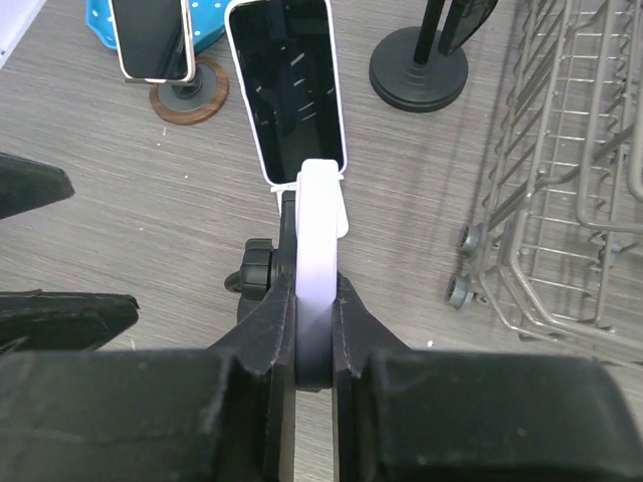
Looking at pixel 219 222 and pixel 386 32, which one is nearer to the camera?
pixel 219 222

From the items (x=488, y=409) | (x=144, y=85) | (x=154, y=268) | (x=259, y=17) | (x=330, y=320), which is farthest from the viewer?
(x=144, y=85)

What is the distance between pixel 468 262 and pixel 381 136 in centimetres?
16.5

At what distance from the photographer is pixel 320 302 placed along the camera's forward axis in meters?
0.112

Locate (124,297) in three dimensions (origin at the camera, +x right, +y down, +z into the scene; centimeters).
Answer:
(-7.4, 2.1, 14.5)

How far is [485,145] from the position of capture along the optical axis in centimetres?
42.4

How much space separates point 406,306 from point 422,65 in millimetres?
267

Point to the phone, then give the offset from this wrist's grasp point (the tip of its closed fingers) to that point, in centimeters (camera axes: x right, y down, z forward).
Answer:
[319,226], offset (0.2, -2.2, -3.2)

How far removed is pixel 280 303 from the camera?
0.111 m

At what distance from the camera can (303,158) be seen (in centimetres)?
34.4

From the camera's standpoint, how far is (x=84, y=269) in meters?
0.402

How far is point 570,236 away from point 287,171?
0.933 ft

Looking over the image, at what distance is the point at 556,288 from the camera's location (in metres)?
0.373

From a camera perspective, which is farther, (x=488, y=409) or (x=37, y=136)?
(x=37, y=136)

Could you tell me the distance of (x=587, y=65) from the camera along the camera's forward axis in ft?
1.457

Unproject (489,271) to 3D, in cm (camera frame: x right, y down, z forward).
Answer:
(14.2, 2.7, 33.5)

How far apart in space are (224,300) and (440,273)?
0.213 metres

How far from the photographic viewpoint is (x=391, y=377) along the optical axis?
1.46 inches
